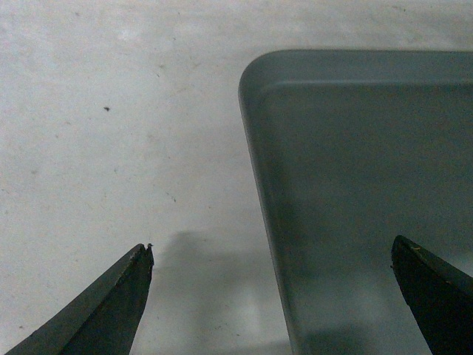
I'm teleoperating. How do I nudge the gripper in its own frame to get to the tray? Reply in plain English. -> The tray is 5.6 centimeters to the right, 1.1 centimeters up and 7.5 centimeters forward.
